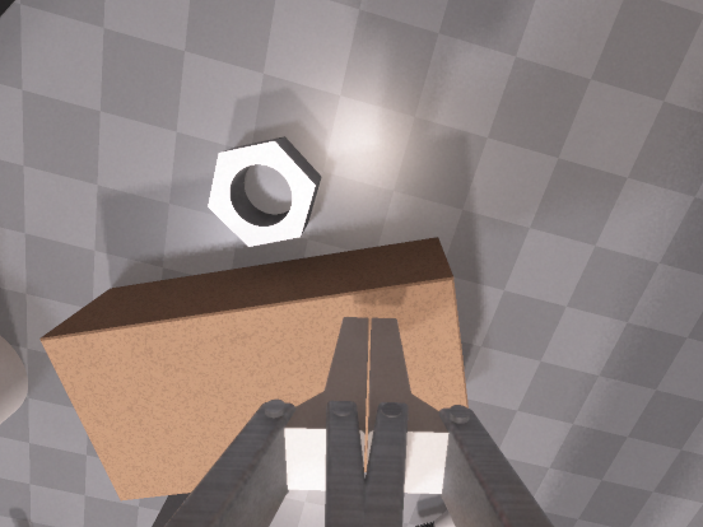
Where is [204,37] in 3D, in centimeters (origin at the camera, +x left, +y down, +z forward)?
(5.7, -8.8, 18.4)

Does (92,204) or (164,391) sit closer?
(164,391)

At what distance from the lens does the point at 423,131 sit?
190 mm

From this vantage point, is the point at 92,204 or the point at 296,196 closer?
the point at 296,196

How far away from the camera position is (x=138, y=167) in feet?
0.667

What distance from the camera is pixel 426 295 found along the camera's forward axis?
16.1 cm

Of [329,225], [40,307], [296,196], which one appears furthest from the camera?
[40,307]

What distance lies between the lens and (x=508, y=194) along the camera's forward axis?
196 mm

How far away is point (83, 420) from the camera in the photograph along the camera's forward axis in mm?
190

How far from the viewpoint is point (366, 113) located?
18.9cm

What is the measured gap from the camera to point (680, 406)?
0.747 ft

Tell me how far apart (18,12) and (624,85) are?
0.239 metres

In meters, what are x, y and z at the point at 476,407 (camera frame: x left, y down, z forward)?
(-0.066, 0.076, 0.236)

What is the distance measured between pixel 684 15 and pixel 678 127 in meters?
0.041

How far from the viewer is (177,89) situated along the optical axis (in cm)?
19.1

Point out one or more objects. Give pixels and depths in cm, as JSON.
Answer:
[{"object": "box", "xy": [241, 353], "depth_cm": 17.4}, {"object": "nut", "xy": [238, 203], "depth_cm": 19.3}]

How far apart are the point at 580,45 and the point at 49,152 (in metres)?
0.223

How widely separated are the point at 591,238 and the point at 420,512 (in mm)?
183
